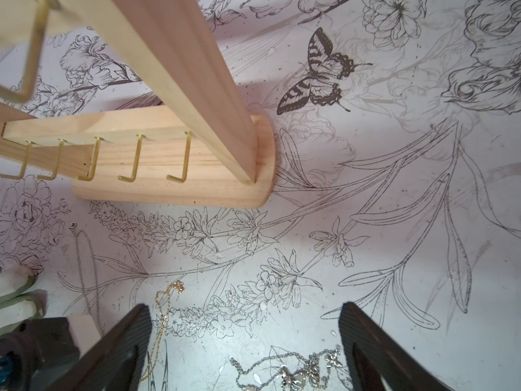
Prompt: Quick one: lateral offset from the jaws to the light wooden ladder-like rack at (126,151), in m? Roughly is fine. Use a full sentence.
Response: To line the gripper up with the light wooden ladder-like rack, it needs to move 0.14 metres to the left.

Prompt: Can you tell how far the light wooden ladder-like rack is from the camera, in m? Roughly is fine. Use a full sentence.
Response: In this image, the depth of the light wooden ladder-like rack is roughly 0.26 metres.

